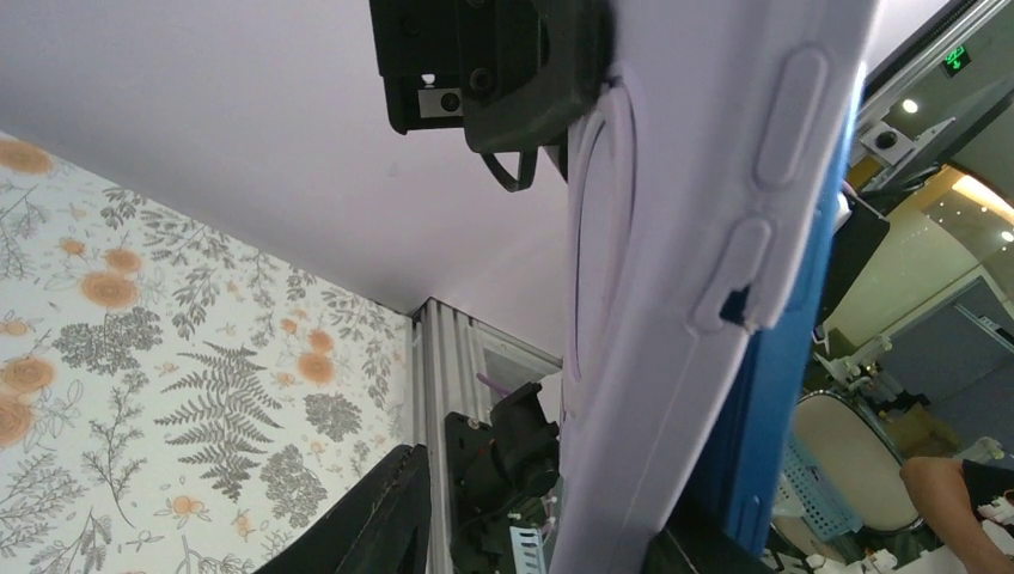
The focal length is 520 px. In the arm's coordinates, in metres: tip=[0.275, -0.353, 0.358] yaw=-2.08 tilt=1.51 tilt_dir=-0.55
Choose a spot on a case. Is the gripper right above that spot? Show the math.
Case: at (702, 144)
Spot straight below the gripper: below the picture
Error right in the picture ≈ -0.025 m
Error up in the picture ≈ -0.017 m (measured parallel to the ground, though from here the point appears above the landing spot)
Picture right, in the arm's axes = (cos(yaw), sin(yaw)) = (cos(-2.08), sin(-2.08)) = (-0.487, -0.873)
Picture up, in the arm's axes = (-sin(yaw), cos(yaw)) = (0.873, -0.487)
Move = error right × picture right + error up × picture up = -0.025 × (-0.487, -0.873) + (-0.017) × (0.873, -0.487) = (-0.003, 0.030) m
Goal = tip + move = (0.275, -0.353) + (-0.003, 0.030) = (0.272, -0.323) m
Distance to move = √((-0.003)² + 0.030²) = 0.030 m
Lined up (within 0.02 m)? 0.030 ≥ 0.02, so no
